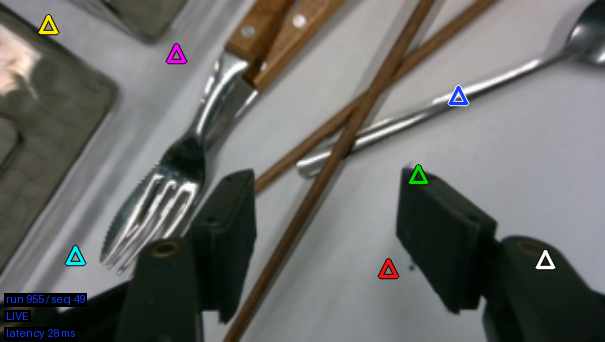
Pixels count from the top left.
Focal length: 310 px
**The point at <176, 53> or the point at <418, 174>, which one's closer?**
the point at <418, 174>

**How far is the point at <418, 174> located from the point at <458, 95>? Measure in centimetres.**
7.0 cm

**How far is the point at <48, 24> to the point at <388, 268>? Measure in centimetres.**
21.4 cm

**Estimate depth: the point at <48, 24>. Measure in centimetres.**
16.5 cm

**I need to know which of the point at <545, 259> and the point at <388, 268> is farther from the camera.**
the point at <388, 268>

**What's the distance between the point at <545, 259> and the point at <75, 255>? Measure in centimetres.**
17.8 cm

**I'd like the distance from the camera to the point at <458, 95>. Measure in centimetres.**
14.3 cm

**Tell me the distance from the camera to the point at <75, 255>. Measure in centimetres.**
14.5 cm

